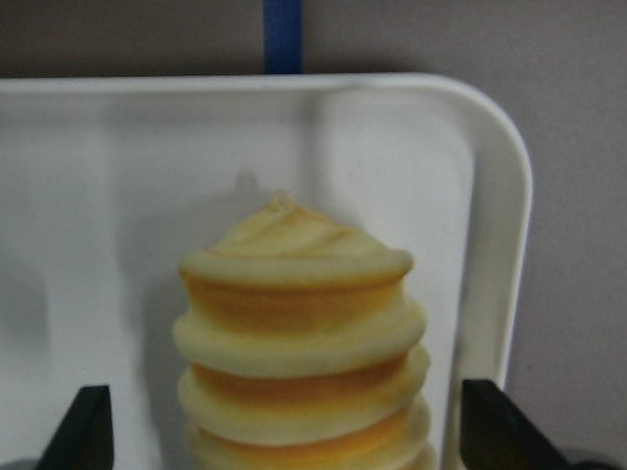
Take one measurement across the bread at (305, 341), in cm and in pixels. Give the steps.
Real span ≈ 5.9 cm
Endpoints: (180, 350), (423, 334)
Span in the image = √((423 - 180)² + (350 - 334)²) = 244 px
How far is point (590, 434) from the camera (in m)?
0.192
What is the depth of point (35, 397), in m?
0.175
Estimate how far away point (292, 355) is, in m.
0.128
